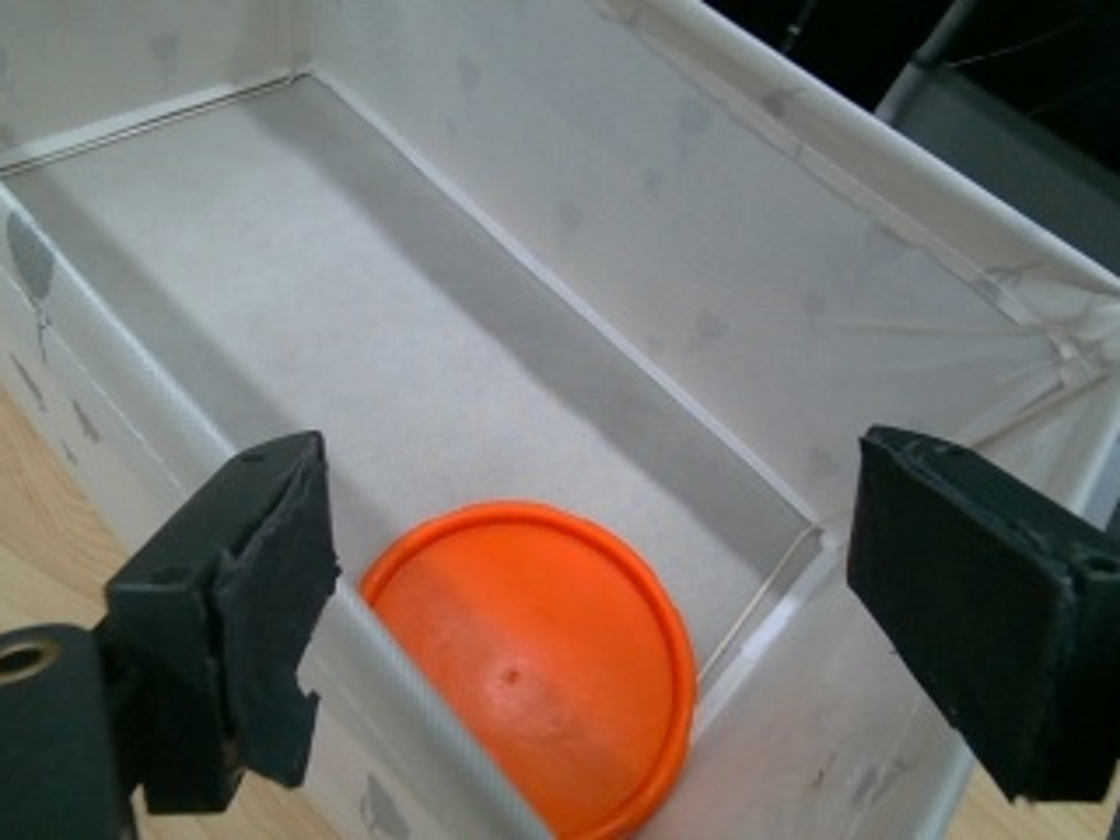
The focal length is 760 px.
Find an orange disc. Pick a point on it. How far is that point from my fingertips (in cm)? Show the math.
Where the fingertips would meet: at (590, 464), depth ≈ 11.2 cm
Orange disc: at (533, 659), depth ≈ 33.0 cm
Forward = object depth - fingertip depth = 33.0 - 11.2 = 21.8 cm
Right of the fingertips ≈ -0.8 cm
Down from the fingertips ≈ 9.8 cm
Total distance = √(forward² + right² + down²) = √(21.8² + (-0.8)² + 9.8²) = 23.9 cm
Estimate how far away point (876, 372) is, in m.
0.346
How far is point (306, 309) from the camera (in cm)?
41.0
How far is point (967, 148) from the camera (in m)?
1.383
